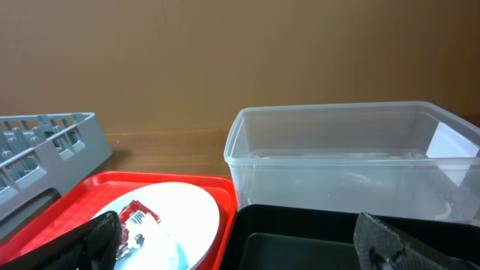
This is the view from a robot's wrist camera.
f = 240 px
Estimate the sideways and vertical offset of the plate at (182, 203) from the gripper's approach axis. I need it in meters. You'd move 0.086 m left and 0.181 m down.
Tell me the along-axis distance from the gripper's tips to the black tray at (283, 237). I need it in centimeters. 15.5 cm along the approach axis.
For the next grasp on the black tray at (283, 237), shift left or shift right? right
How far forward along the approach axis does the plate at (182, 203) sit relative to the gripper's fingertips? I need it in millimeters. It's 224 mm.
